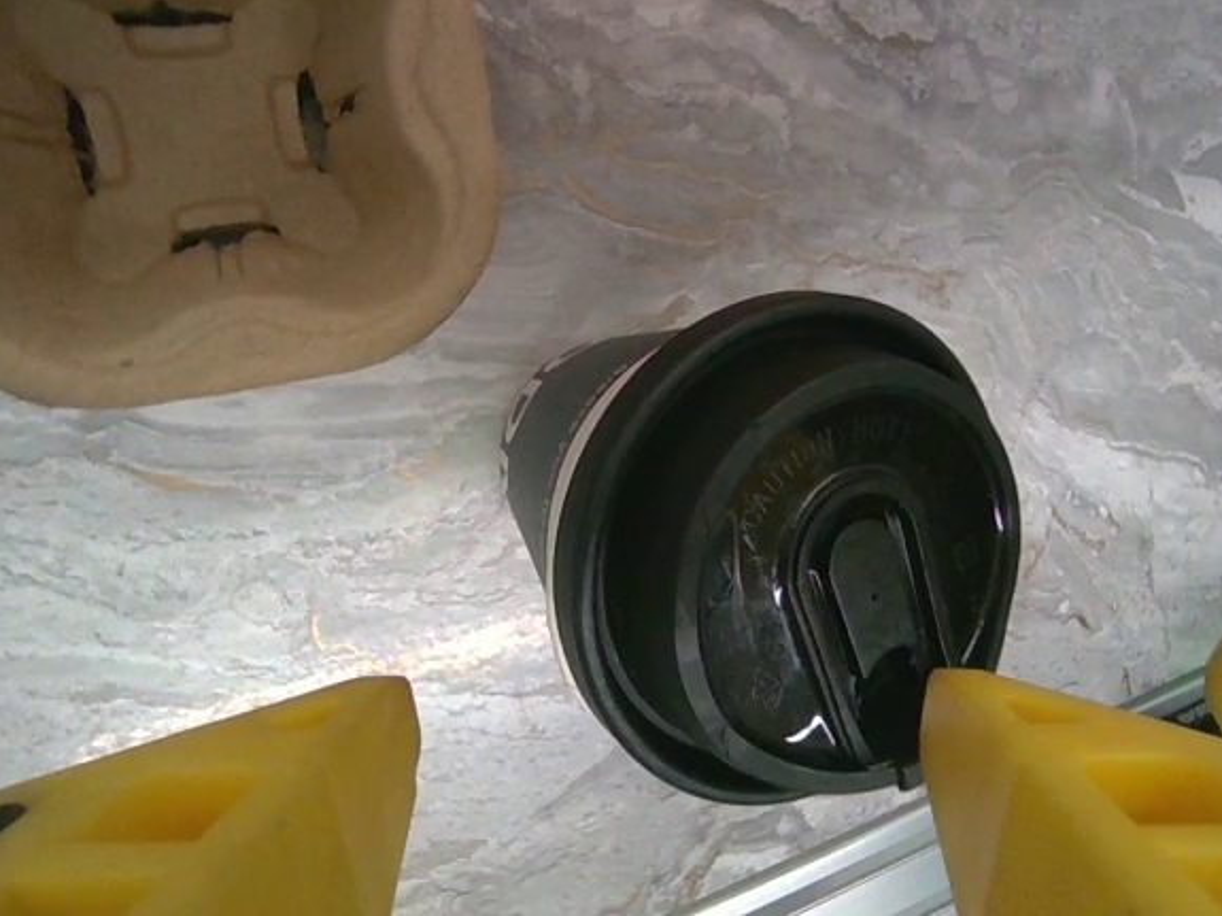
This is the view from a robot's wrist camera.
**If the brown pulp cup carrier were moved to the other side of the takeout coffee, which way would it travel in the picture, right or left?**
right

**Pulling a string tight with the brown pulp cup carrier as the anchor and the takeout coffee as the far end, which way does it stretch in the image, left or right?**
right

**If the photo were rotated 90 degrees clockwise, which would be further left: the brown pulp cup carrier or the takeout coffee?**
the takeout coffee

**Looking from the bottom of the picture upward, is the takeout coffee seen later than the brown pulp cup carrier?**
no

